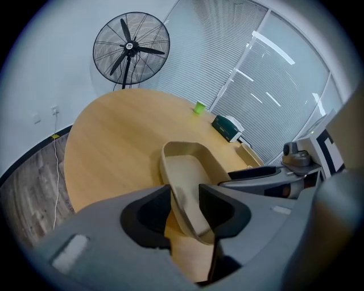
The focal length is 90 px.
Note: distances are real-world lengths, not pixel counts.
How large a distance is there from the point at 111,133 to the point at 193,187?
198mm

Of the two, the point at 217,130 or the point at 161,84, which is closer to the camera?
the point at 217,130

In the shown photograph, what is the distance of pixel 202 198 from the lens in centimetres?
9.0

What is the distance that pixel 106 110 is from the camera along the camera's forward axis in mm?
196

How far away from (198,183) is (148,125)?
194 mm

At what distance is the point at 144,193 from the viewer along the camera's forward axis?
0.216ft

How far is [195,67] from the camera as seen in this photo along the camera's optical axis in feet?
2.410

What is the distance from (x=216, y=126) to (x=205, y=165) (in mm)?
378

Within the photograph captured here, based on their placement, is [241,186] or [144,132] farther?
[144,132]

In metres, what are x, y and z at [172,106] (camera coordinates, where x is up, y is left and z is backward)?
(0.204, 0.056, -0.442)

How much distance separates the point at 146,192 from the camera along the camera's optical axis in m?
0.069

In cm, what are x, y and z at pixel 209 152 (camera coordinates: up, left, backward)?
(-1.6, -5.0, -16.1)

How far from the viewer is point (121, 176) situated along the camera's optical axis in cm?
11.0

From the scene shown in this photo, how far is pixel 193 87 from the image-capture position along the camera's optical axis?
850 millimetres

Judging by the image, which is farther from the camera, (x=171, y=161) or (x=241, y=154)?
(x=241, y=154)

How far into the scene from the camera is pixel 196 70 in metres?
0.746

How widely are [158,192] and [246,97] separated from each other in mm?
1059

